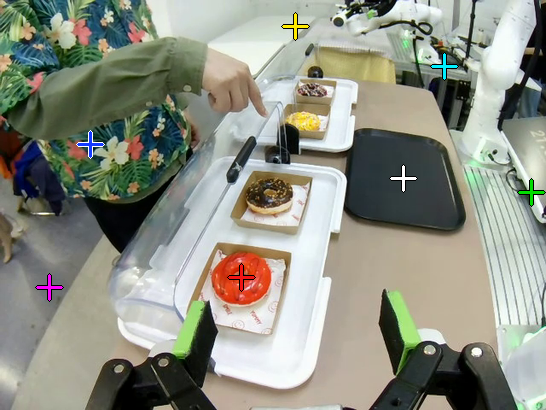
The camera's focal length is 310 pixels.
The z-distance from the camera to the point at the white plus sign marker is 25.9 inches.
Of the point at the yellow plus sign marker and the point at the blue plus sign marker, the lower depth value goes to the point at the blue plus sign marker.
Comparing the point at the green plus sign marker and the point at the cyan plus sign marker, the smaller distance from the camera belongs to the point at the green plus sign marker.
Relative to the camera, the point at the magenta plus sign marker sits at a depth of 58.9 inches.
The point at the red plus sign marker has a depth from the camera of 18.9 inches.
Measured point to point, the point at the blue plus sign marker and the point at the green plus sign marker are 45.4 inches apart.
